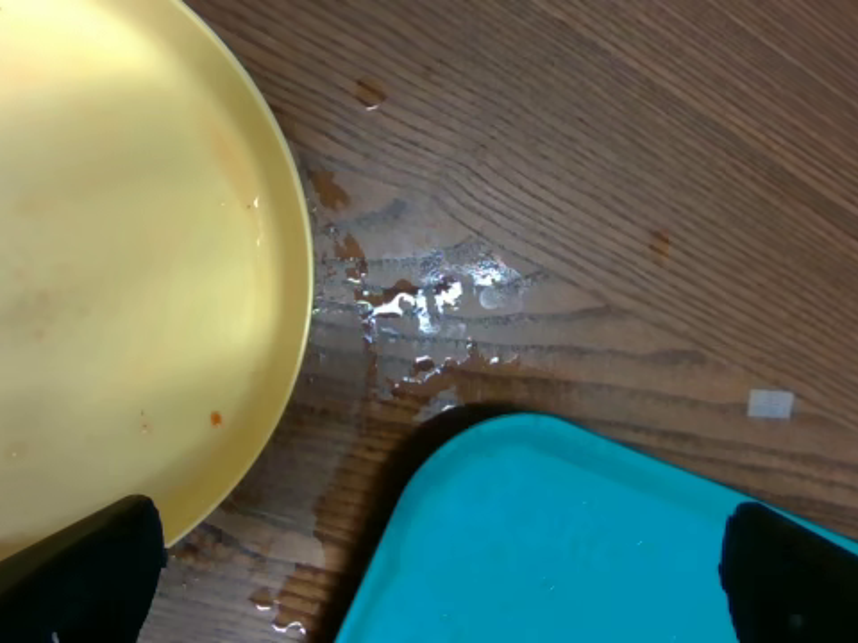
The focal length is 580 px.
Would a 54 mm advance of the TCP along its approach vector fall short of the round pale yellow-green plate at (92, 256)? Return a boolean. true
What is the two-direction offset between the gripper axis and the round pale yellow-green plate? left by 104 mm / up by 15 mm
